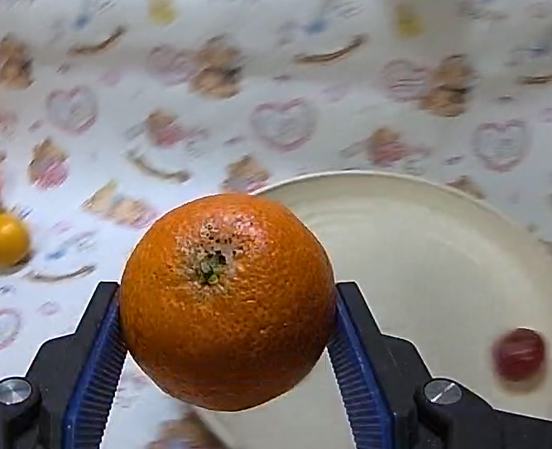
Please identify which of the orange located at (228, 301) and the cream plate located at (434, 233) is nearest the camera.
The orange

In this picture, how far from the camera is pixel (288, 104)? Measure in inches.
About 11.1 inches

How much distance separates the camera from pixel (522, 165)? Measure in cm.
About 28.0 centimetres

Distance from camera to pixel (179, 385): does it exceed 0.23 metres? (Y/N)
N

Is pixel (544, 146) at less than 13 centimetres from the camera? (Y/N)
N

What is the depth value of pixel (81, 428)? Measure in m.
About 0.076 metres

